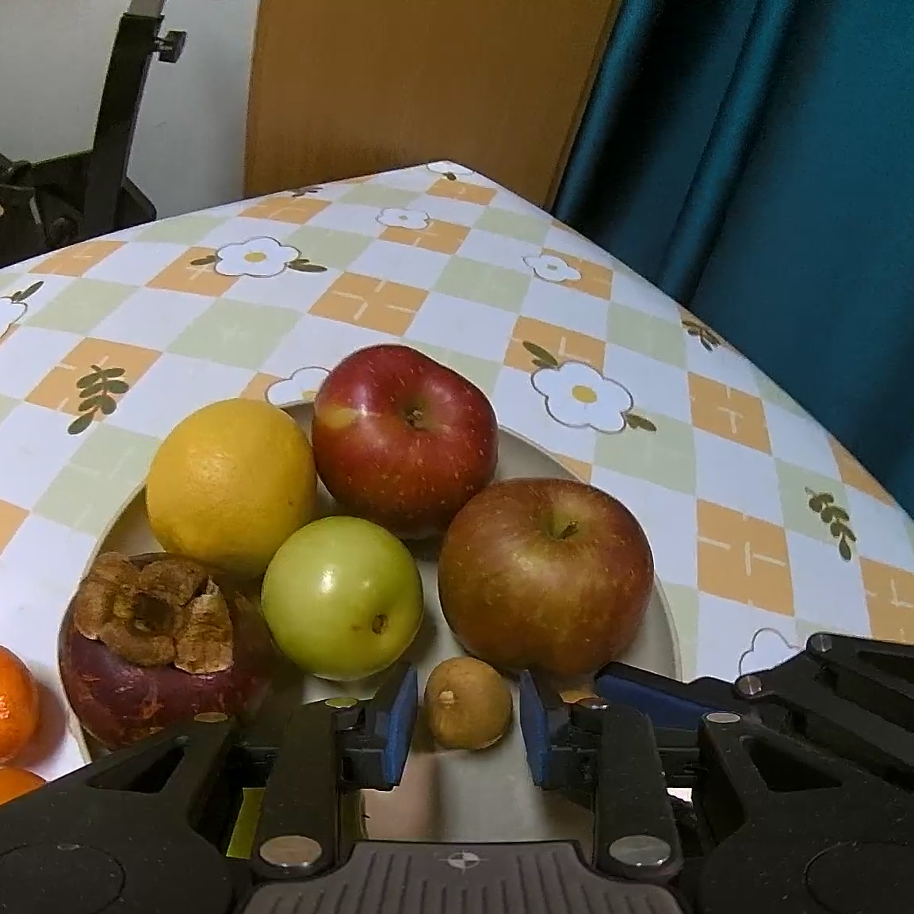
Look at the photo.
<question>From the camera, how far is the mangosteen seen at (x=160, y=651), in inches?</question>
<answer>4.6 in.</answer>
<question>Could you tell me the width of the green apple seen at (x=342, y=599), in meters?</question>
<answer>0.045 m.</answer>
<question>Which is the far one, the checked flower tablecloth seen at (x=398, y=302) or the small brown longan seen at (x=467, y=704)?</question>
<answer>The checked flower tablecloth.</answer>
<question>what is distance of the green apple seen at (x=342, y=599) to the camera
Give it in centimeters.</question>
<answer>15.2 cm.</answer>
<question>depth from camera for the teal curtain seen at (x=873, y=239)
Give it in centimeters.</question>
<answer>28.6 cm.</answer>
